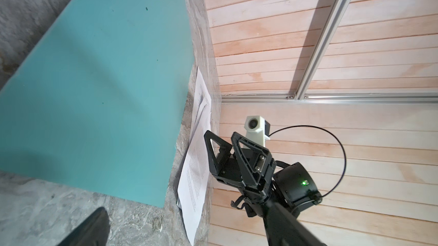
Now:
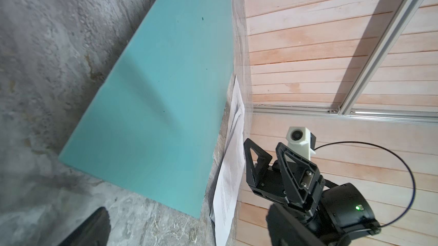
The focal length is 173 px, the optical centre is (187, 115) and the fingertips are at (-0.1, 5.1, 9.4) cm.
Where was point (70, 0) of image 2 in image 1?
out of view
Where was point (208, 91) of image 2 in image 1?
[162, 82]
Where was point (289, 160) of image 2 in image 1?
[244, 147]
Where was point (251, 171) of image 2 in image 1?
[212, 161]
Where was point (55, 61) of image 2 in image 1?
out of view
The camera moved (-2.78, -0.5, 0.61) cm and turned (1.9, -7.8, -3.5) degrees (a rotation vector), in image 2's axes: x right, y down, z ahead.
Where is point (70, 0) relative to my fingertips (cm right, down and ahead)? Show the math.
Match in image 1: out of view, so can't triangulate
Depth: about 8.7 cm
Right of the camera: about -5.9 cm
Down from the camera: about -5.4 cm
From the fingertips = (right, down, depth) - fingertips = (-5.9, -5.4, 8.7) - (-0.1, 5.1, 9.4) = (-5.8, -10.5, -0.7) cm
If I closed now, would that point be between the fingertips? no
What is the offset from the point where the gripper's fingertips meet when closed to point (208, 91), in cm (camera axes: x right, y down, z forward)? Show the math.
Match in image 1: (162, 82)
Lens distortion: small
Corrected for the turn = (162, 82) rotated by (-1.9, 7.8, 3.5) degrees = (188, 87)
Disparity in x = 188 - 208 = -20 px
Pixels from centre = 188 - 187 = 1 px
Depth = (focal length * move right - pixels from centre * move ahead) / disparity = (173 * (-2.78) - 1 * 0.61) / (-20) = (-480.94 - 0.61) / (-20) = -481.55 / (-20) = 24.1 cm
Right of the camera = (x - centre x) * depth / focal length = (208 - 187) * 24.1 / 173 = 2.9 cm
Down from the camera = (y - centre y) * depth / focal length = (91 - 115) * 24.1 / 173 = -3.3 cm
From the fingertips = (right, down, depth) - fingertips = (2.9, -3.3, 24.1) - (-0.1, 5.1, 9.4) = (3.0, -8.4, 14.7) cm
If I closed now, would that point be between the fingertips? no
